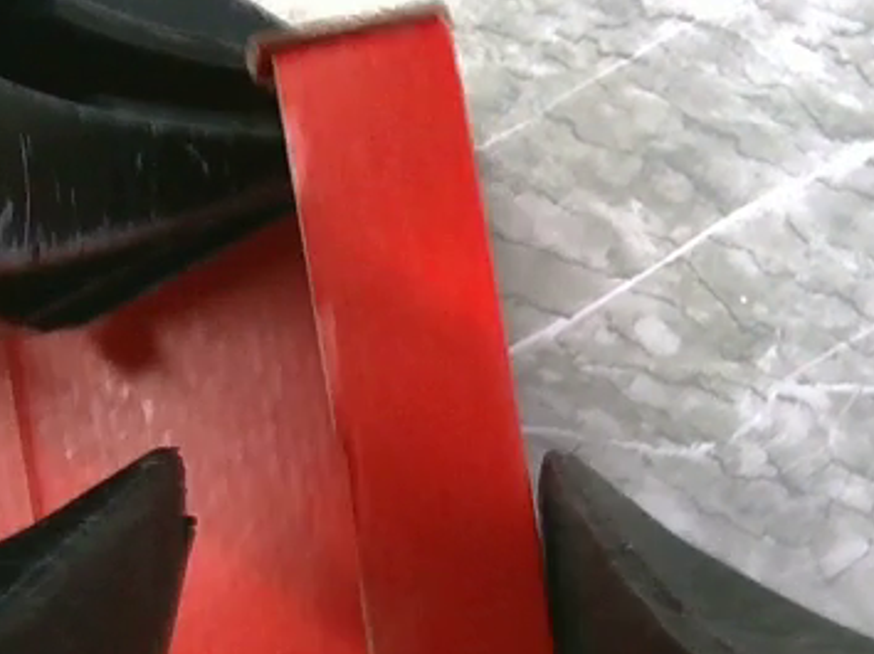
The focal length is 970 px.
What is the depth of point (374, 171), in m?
0.122
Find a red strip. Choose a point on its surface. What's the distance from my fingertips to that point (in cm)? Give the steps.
Where the fingertips would meet: at (358, 475), depth ≈ 14.9 cm
Red strip: at (371, 95), depth ≈ 12.1 cm
Ahead = object depth - fingertip depth = 12.1 - 14.9 = -2.8 cm
Right of the fingertips ≈ 0.3 cm
Down from the fingertips ≈ -5.1 cm
Distance = sqrt(ahead^2 + right^2 + down^2) = sqrt((-2.8)^2 + 0.3^2 + (-5.1)^2) = 5.8 cm
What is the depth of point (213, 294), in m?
0.201
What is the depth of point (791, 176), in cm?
19.7
